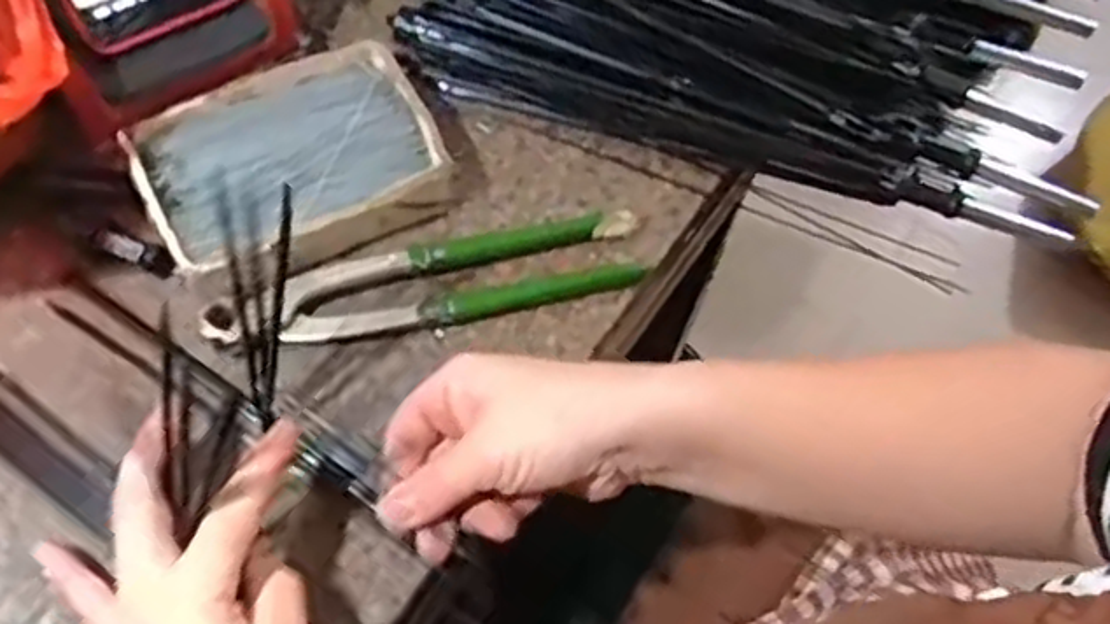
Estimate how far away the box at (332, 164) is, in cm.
49.2
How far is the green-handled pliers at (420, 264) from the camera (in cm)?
48.4
